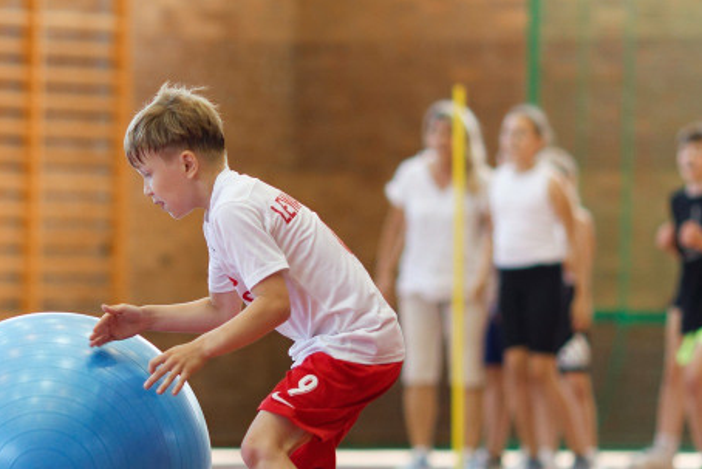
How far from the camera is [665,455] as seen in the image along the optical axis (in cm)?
2018

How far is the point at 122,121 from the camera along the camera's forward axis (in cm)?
2607

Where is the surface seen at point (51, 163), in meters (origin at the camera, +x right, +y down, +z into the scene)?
(-2.08, -0.50, 25.87)

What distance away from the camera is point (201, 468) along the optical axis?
8585mm

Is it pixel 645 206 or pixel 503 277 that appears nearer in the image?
pixel 503 277

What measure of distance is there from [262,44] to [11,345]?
1922cm

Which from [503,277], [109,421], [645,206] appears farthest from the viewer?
[645,206]

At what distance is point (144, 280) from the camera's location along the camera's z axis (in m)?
26.6

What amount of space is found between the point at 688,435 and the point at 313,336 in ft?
53.7

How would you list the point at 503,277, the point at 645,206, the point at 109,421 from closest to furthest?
the point at 109,421 < the point at 503,277 < the point at 645,206

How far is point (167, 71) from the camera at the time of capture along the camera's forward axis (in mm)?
26736

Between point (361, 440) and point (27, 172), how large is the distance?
3064 mm

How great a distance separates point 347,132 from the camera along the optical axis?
27.7 meters

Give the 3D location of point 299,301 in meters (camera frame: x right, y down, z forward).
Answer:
(-0.12, 0.16, 8.67)

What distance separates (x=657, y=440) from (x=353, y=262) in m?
12.2

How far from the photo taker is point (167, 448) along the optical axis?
831 cm

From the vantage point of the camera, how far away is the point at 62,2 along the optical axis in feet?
85.3

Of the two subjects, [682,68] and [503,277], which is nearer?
[503,277]

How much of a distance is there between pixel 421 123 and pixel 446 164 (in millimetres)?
8623

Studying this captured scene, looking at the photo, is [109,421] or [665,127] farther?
[665,127]

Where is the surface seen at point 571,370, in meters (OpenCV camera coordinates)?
(1.17, 0.72, 19.70)

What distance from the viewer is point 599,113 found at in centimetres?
2357

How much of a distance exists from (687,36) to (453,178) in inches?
217
